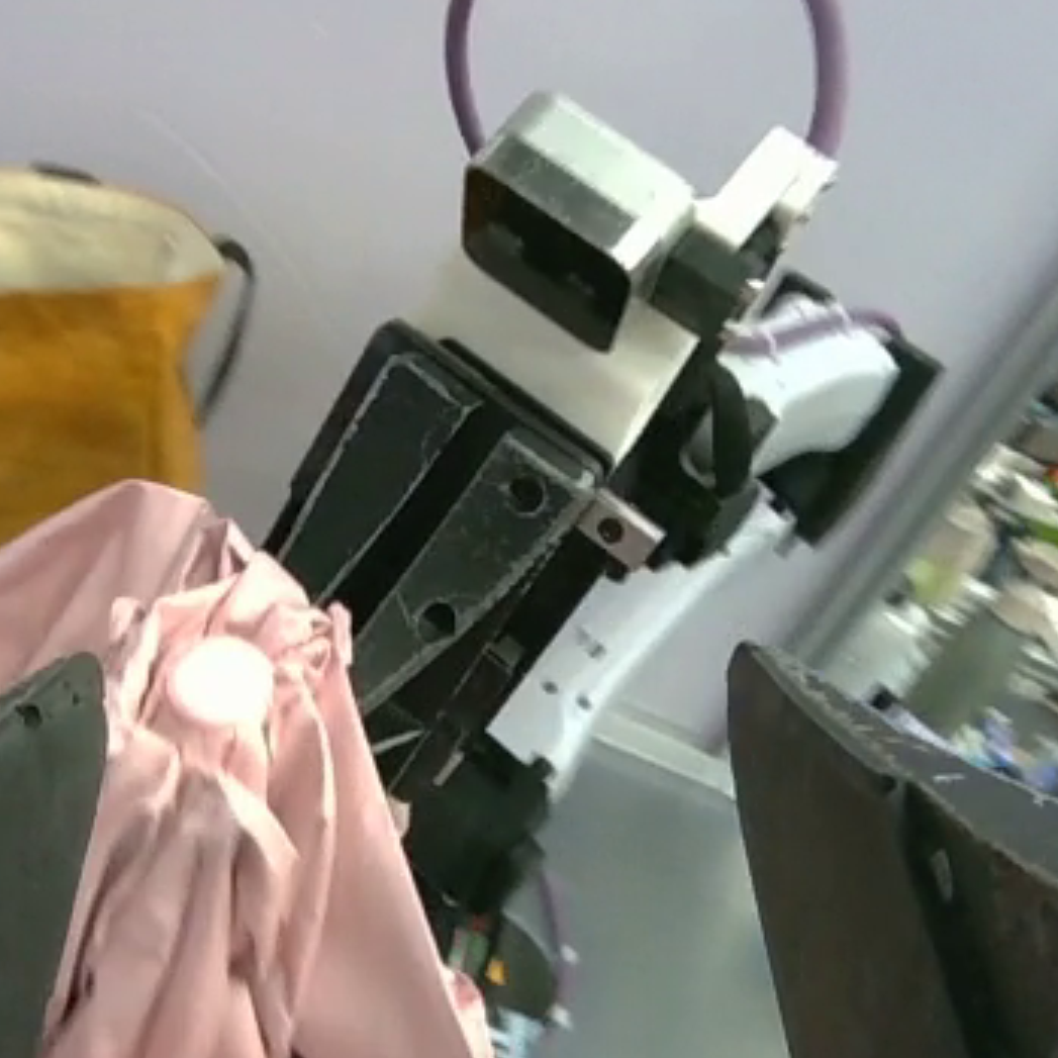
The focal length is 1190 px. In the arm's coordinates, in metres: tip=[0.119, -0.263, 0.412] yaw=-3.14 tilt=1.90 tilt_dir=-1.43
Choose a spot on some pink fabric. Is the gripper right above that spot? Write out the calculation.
Pink fabric: at (268, 1056)
Where the gripper would land: (258, 1004)
Offset right in the image ≈ 0.005 m
Offset up in the image ≈ 0.000 m
Image right, in the arm's axes = (cos(yaw), sin(yaw)) = (cos(-3.14), sin(-3.14)) = (-1.000, -0.002)
Image up, in the arm's axes = (-sin(yaw), cos(yaw)) = (0.002, -1.000)
Move = offset right * image right + offset up * image up = 0.005 * (-1.000, -0.002) + 0.000 * (0.002, -1.000) = (-0.005, 0.000) m
New position = tip + move = (0.119, -0.263) + (-0.005, 0.000) = (0.114, -0.263) m
Length of the move = sqrt((-0.005)^2 + 0.000^2) = 0.005 m
Lined up (within 0.02 m)? 0.005 < 0.02, so yes
